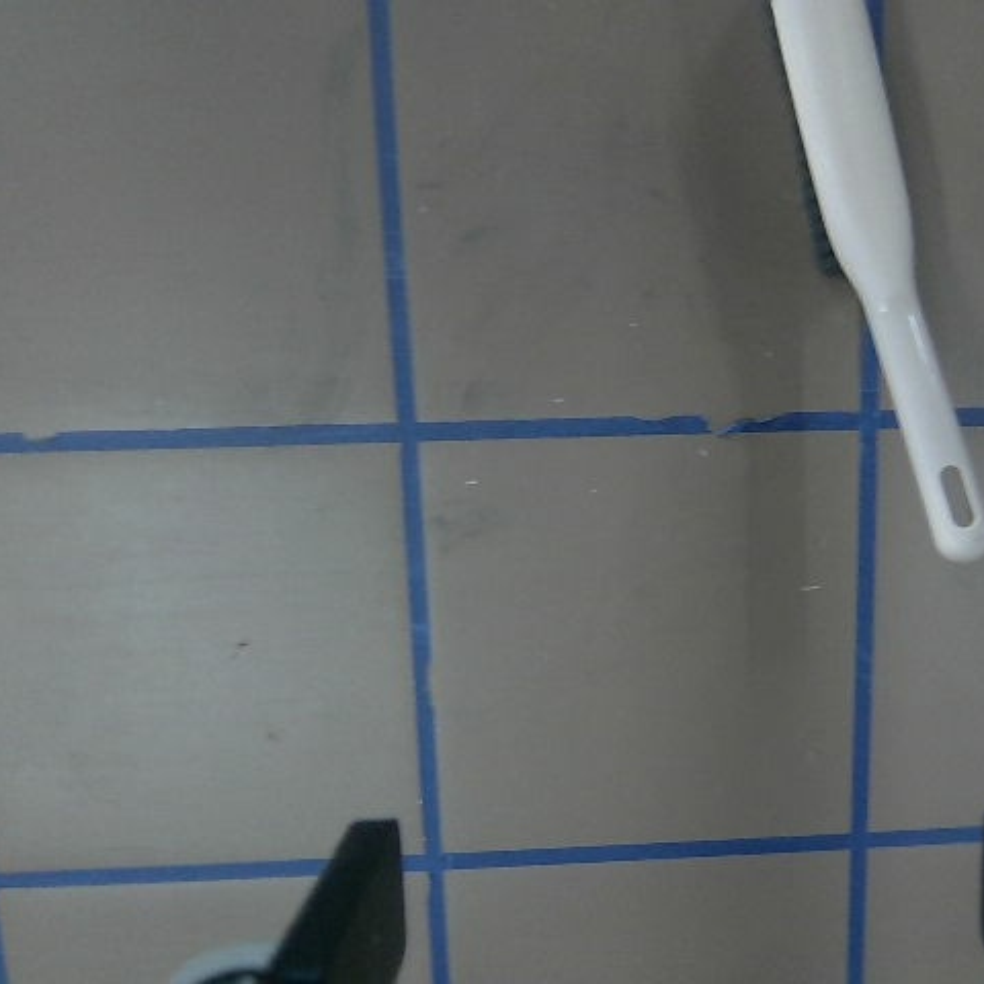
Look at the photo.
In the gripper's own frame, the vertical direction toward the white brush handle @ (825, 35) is up.
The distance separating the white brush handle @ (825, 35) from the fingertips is 0.368 metres.
